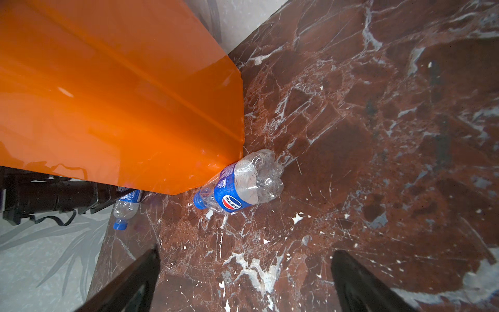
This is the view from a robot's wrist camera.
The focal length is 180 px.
[INFO] the orange bin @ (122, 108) in-plane end effector correction: Left: 110 millimeters / up: 52 millimeters.
[INFO] forward gripper travel left to the orange bin: 104 millimeters.
